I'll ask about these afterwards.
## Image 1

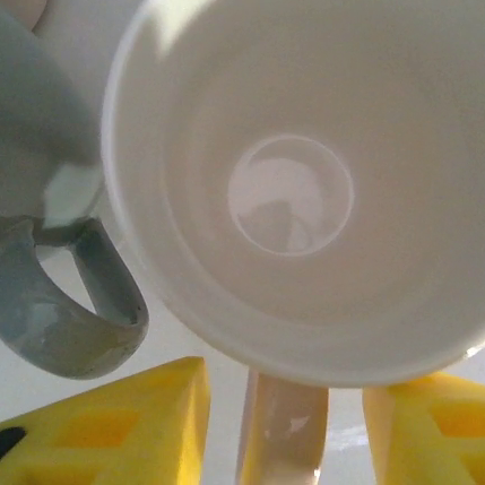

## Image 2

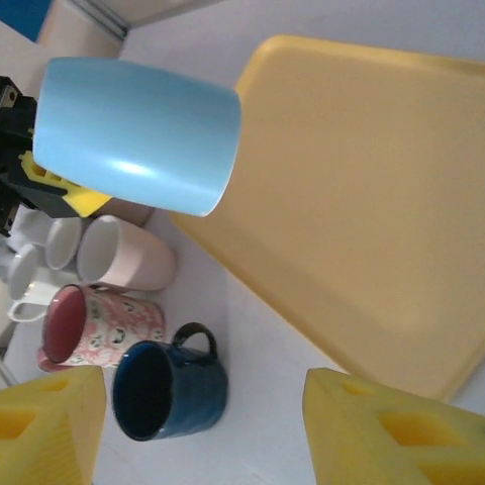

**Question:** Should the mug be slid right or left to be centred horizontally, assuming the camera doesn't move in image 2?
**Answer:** Right

